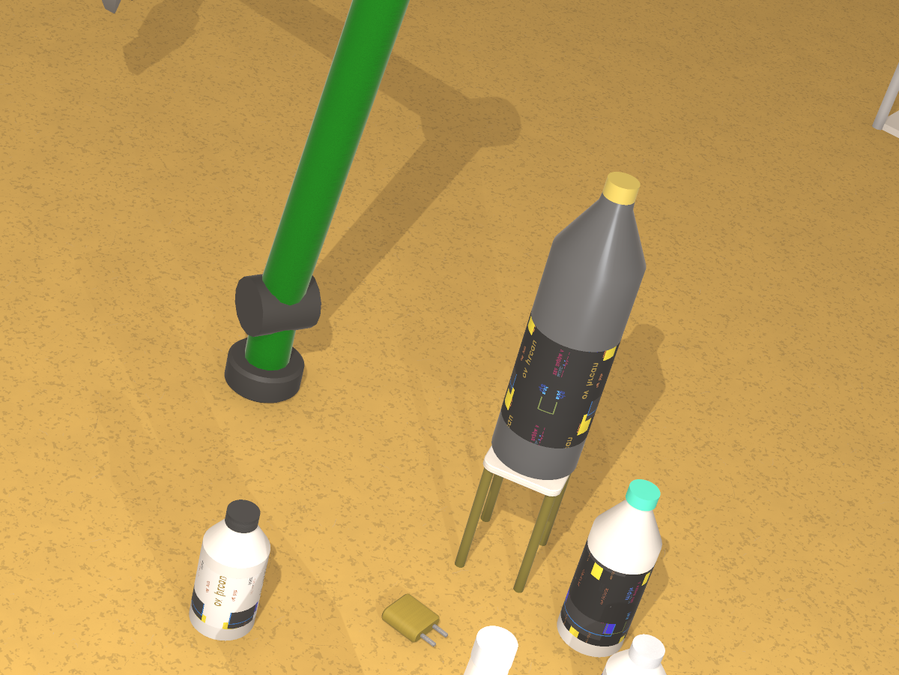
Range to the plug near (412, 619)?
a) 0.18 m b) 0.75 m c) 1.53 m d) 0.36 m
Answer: c
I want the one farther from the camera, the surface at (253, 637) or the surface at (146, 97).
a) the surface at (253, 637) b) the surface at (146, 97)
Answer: b
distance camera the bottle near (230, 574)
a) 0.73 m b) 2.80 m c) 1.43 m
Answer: c
